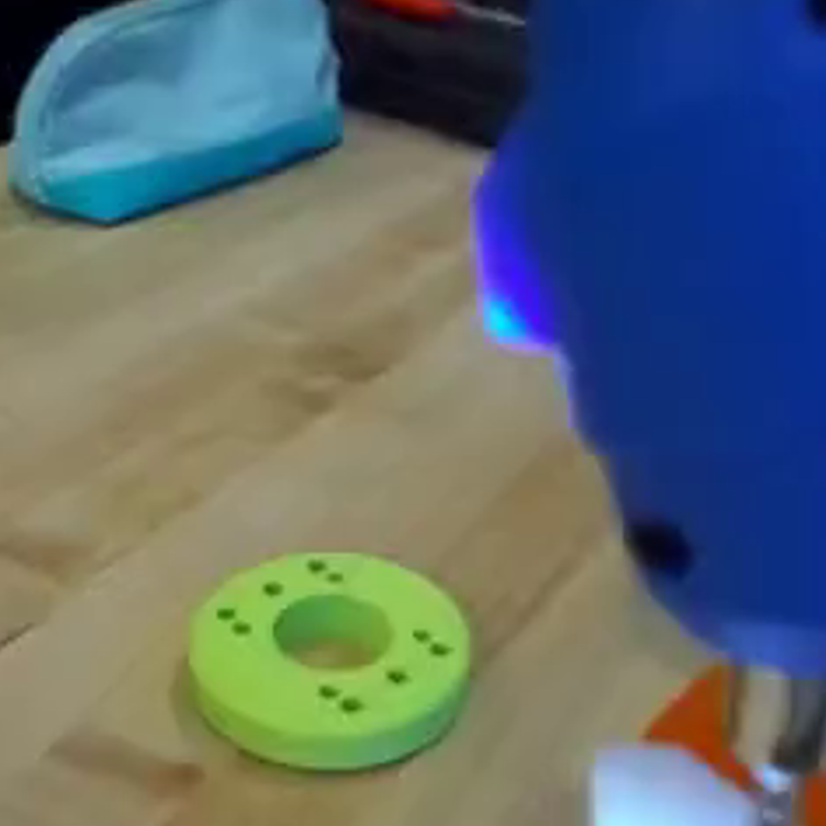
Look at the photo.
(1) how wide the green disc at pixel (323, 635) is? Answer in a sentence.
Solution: Side to side, the width of the green disc at pixel (323, 635) is about 8.5 cm.
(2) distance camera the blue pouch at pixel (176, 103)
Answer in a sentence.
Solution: The picture puts the blue pouch at pixel (176, 103) at a depth of 68.7 cm.
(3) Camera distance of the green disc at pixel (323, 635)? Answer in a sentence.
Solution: The green disc at pixel (323, 635) has a depth from the camera of 42.0 cm.
